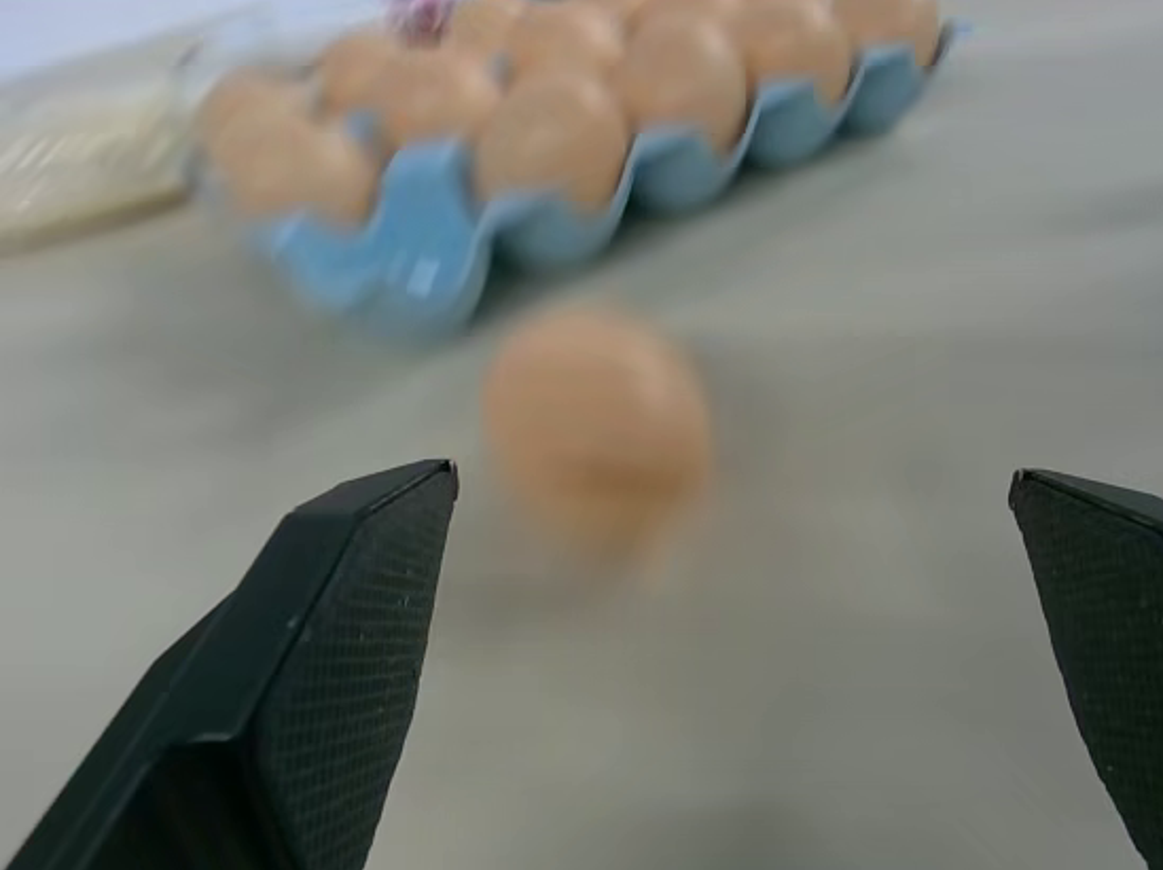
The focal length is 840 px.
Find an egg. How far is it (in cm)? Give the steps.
Position in the image: (558, 136)
Edge pixels: (480, 131), (628, 146)
Size in the image = sqrt((628 - 480)**2 + (146 - 131)**2) = 149 px
Physical size ~ 3.9 cm
Depth = focal length * physical size / size in the image = 840 * 3.9 / 149 = 22.0 cm
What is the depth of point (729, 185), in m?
0.272
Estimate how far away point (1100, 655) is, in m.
0.083
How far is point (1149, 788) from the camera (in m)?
0.074
